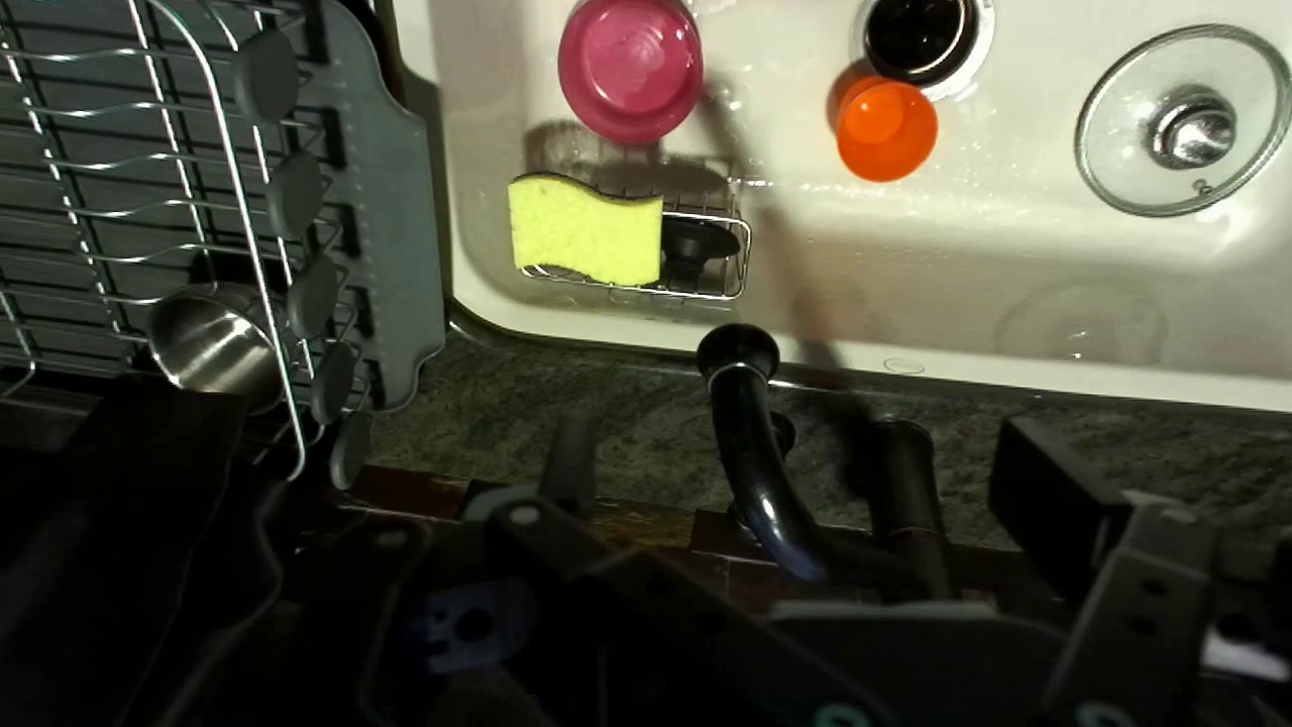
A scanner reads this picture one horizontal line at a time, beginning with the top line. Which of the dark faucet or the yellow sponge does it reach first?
the yellow sponge
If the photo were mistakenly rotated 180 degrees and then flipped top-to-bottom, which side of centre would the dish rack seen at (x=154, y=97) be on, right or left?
right
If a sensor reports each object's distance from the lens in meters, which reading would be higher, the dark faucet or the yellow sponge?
the yellow sponge
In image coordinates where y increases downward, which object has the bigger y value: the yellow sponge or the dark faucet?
the dark faucet
